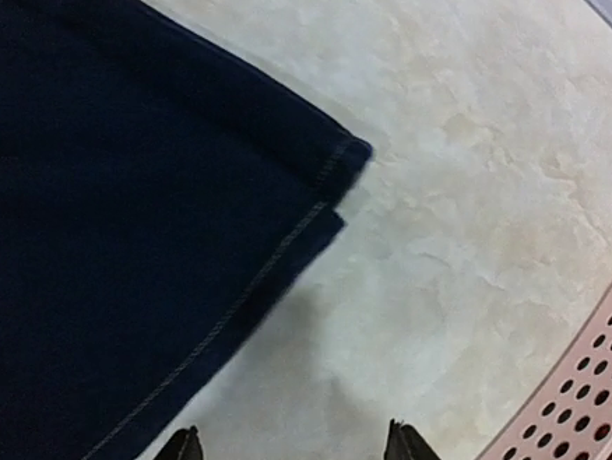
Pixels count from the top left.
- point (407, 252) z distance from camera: 9.0 in
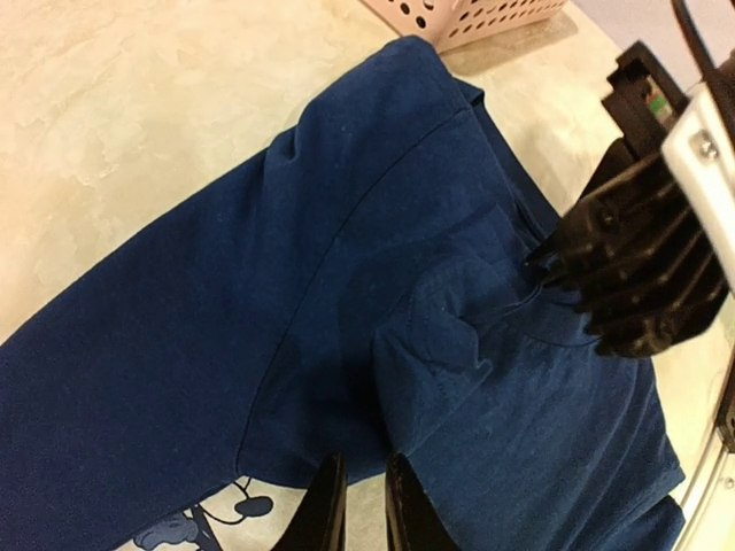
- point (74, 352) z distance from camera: 5.4 in
